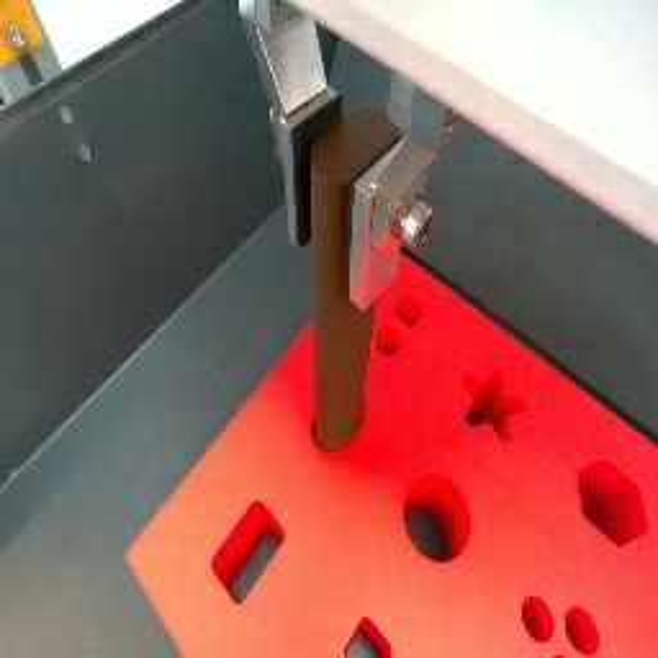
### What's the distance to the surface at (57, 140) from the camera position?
The surface at (57, 140) sits about 24.3 centimetres away.

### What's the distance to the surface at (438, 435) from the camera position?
The surface at (438, 435) sits about 22.9 centimetres away.

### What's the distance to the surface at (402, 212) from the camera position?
The surface at (402, 212) sits about 10.9 centimetres away.

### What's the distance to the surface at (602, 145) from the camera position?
The surface at (602, 145) sits about 6.1 centimetres away.

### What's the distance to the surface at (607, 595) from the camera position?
The surface at (607, 595) sits about 19.2 centimetres away.

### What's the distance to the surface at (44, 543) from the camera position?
The surface at (44, 543) sits about 25.5 centimetres away.

